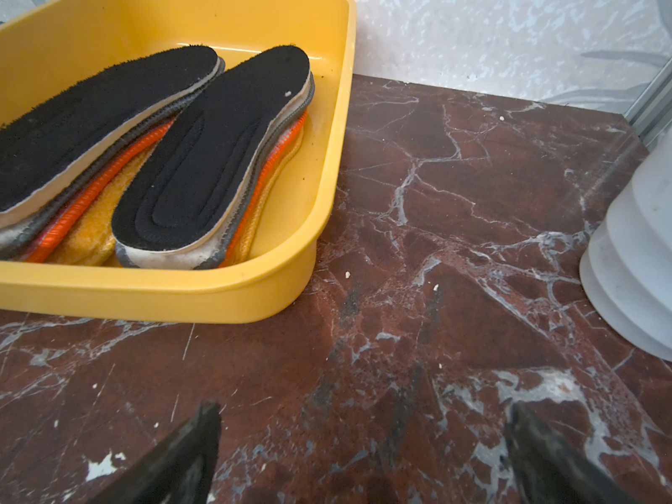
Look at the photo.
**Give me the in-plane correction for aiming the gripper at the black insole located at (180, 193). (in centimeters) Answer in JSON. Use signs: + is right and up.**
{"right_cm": -11.2, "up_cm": 4.1}

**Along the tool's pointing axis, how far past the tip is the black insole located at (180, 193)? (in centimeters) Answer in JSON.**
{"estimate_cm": 10.8}

